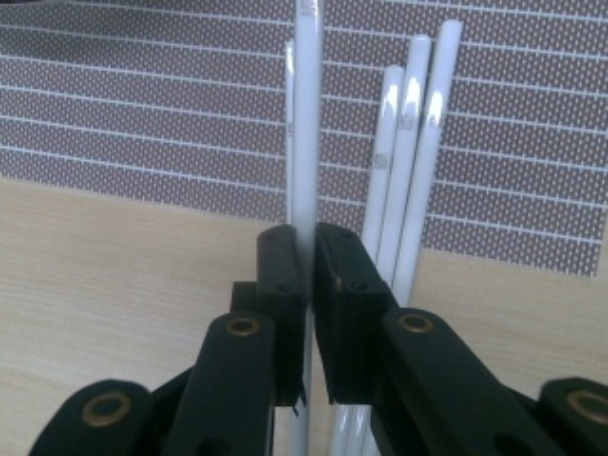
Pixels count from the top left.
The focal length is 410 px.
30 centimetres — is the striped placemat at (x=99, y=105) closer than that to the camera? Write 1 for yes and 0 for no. 1
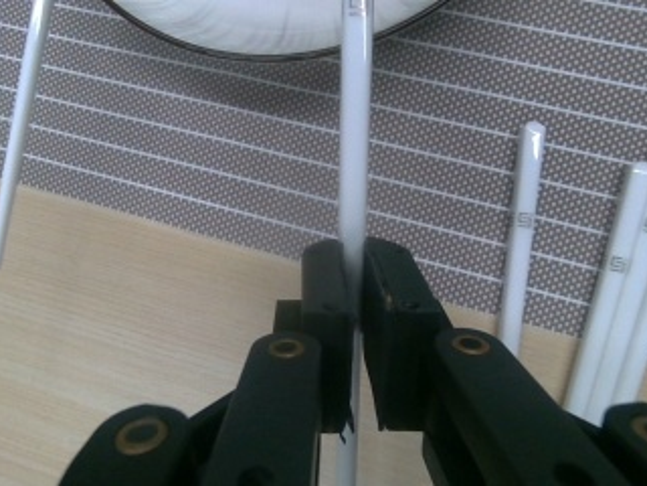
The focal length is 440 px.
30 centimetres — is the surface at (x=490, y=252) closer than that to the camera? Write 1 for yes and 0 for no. 1
